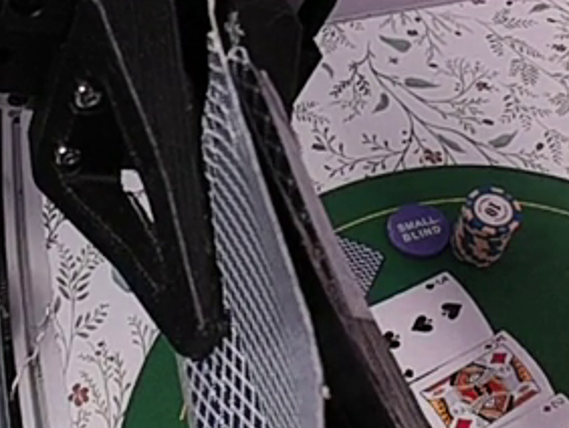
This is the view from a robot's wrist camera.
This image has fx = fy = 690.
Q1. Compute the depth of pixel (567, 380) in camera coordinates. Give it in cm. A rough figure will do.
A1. around 42 centimeters

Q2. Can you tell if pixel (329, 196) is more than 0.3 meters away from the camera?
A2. yes

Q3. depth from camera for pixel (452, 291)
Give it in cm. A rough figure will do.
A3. around 46 centimeters

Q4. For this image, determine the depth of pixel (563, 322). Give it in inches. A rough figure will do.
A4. around 18 inches

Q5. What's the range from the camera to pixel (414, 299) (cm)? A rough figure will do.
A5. around 46 centimeters

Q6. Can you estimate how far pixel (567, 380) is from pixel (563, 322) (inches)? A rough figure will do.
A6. around 2 inches

